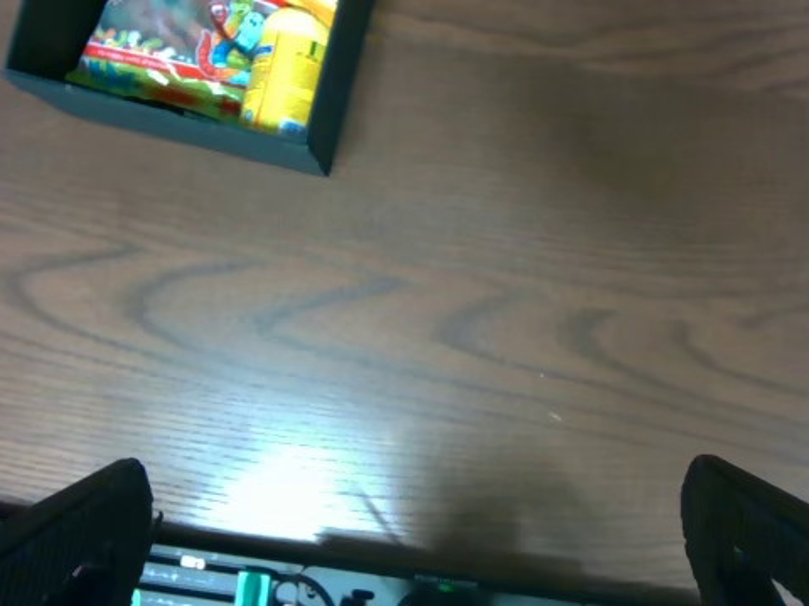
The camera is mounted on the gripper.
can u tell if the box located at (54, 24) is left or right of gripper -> left
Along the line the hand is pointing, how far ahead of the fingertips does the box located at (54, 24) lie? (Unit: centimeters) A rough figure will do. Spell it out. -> thirty-five centimetres
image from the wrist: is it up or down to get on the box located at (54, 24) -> up
